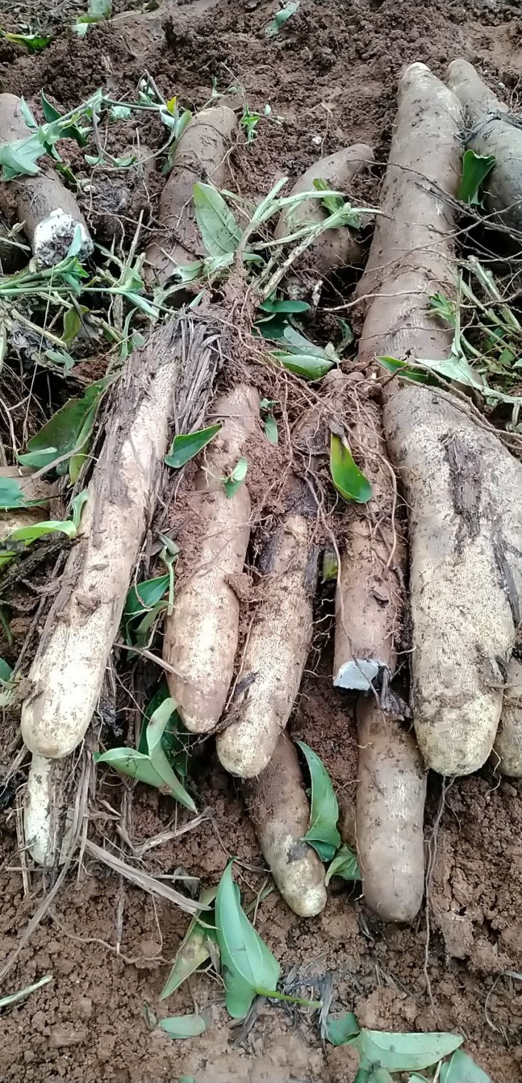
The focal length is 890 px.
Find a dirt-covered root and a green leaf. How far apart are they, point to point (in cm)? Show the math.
Dirt-covered root: pixel (109, 542), depth ≈ 68.1 cm
Green leaf: pixel (241, 951), depth ≈ 61.8 cm
Gap in the image plane ≈ 30.1 cm
Depth gap = 68.1 − 61.8 = 6.3 cm
Distance = √(gap in the image plane² + depth gap²) = √(30.1² + 6.3²) = 30.8 cm
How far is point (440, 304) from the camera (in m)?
0.89
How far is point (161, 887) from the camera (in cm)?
64.9
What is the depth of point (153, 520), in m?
0.72
